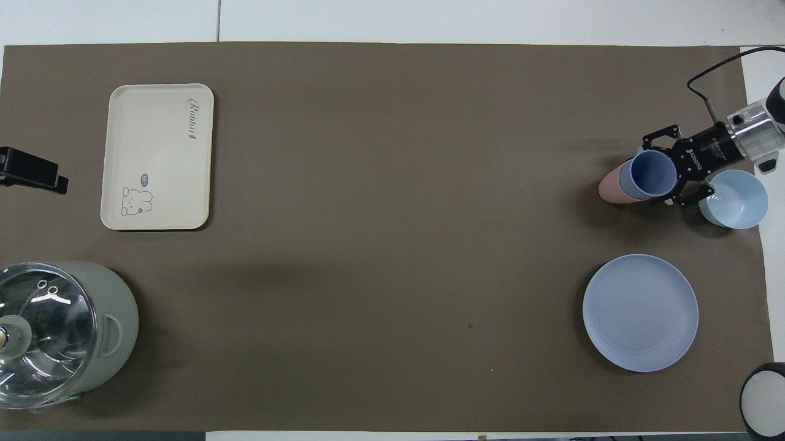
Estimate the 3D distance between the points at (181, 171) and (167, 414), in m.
0.478
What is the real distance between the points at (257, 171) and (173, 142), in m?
0.183
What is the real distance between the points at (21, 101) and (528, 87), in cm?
107.2
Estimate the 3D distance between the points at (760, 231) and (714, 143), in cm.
29.8
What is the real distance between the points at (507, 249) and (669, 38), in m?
0.584
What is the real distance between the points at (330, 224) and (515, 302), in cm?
40.5
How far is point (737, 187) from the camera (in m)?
0.853
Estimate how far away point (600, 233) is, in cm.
85.0
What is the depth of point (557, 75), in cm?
89.0
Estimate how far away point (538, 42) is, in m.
0.900
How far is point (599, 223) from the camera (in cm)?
85.2
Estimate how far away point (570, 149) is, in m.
0.876
